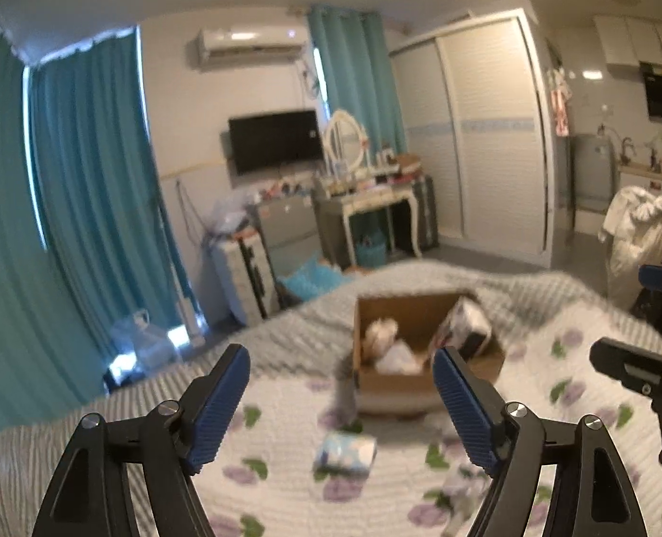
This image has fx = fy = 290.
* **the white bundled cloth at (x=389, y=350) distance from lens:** 0.46 m
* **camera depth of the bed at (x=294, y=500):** 0.29 m
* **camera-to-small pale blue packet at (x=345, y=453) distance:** 0.33 m
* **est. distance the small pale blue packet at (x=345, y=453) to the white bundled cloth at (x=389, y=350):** 0.19 m
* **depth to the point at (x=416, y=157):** 2.38 m
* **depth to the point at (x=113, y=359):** 1.66 m
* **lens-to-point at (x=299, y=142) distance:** 2.13 m
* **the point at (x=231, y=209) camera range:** 1.83 m
